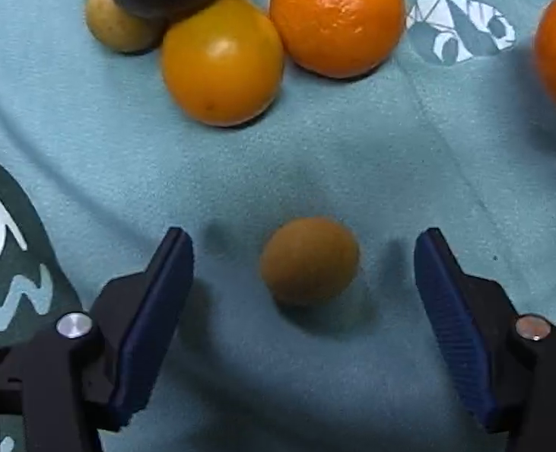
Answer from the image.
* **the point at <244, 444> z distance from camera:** 5.1 inches.
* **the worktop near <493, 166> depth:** 5.8 inches.
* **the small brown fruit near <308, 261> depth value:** 4.8 inches.
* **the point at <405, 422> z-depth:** 5.2 inches.
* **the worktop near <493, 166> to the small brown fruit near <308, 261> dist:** 3.0 inches.
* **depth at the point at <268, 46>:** 5.0 inches.
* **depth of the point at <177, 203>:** 5.6 inches.
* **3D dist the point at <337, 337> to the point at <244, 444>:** 1.7 inches.
